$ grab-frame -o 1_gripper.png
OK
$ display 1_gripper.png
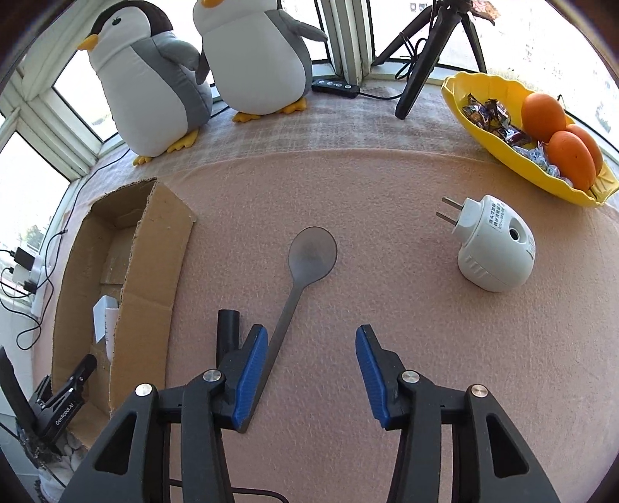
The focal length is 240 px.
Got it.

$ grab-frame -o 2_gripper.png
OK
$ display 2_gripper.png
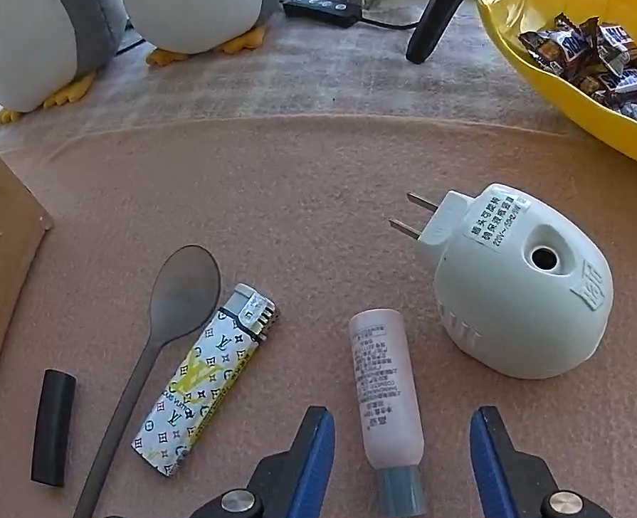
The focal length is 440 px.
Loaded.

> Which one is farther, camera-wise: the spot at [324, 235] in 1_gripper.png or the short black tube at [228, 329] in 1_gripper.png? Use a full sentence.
From the camera's viewpoint, the farther of the spot at [324, 235] in 1_gripper.png and the short black tube at [228, 329] in 1_gripper.png is the spot at [324, 235] in 1_gripper.png.
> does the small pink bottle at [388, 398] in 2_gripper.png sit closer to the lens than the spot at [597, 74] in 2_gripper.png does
yes
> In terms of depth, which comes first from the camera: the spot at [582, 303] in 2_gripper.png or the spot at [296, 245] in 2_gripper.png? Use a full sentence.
Of the spot at [582, 303] in 2_gripper.png and the spot at [296, 245] in 2_gripper.png, the one in front from the camera's view is the spot at [582, 303] in 2_gripper.png.
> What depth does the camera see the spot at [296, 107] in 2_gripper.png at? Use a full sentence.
The camera is separated from the spot at [296, 107] in 2_gripper.png by 25.4cm.
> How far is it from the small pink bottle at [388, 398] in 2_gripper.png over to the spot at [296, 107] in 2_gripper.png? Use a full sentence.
The distance of the small pink bottle at [388, 398] in 2_gripper.png from the spot at [296, 107] in 2_gripper.png is about 18.5cm.
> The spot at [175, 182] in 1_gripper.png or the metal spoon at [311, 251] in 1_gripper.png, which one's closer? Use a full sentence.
When the metal spoon at [311, 251] in 1_gripper.png and the spot at [175, 182] in 1_gripper.png are compared by distance to the camera, the closer is the metal spoon at [311, 251] in 1_gripper.png.
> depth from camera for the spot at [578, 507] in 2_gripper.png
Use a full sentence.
The distance between the lens and the spot at [578, 507] in 2_gripper.png is 6.0cm.
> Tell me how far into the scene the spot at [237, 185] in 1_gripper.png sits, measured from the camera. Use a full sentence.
The range from the camera to the spot at [237, 185] in 1_gripper.png is 22.5cm.
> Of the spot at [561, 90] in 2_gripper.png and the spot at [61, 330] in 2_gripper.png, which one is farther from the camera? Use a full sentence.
Out of the spot at [61, 330] in 2_gripper.png and the spot at [561, 90] in 2_gripper.png, the one further from the camera is the spot at [61, 330] in 2_gripper.png.
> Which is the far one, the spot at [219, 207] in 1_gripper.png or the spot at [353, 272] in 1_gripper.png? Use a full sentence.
In terms of distance to the camera, between the spot at [219, 207] in 1_gripper.png and the spot at [353, 272] in 1_gripper.png the larger belongs to the spot at [219, 207] in 1_gripper.png.
